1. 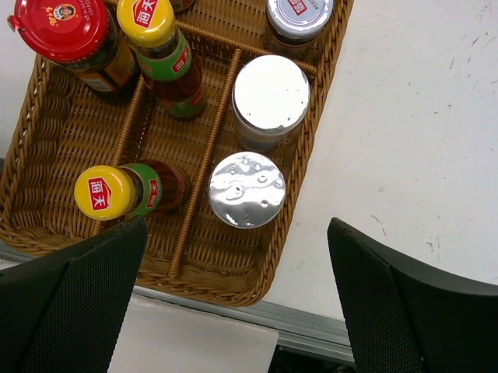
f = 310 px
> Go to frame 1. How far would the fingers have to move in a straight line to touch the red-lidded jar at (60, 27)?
~20.7 cm.
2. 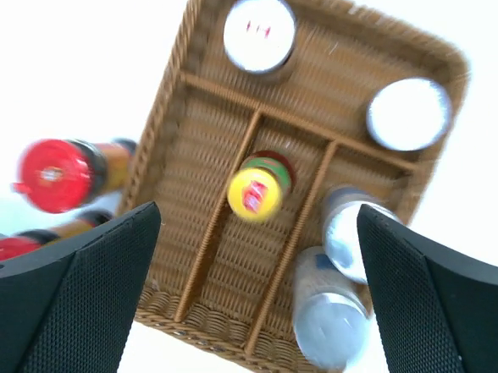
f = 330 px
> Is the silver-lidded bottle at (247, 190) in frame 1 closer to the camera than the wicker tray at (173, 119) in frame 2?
Yes.
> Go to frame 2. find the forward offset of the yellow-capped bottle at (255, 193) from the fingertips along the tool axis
~4.0 cm.
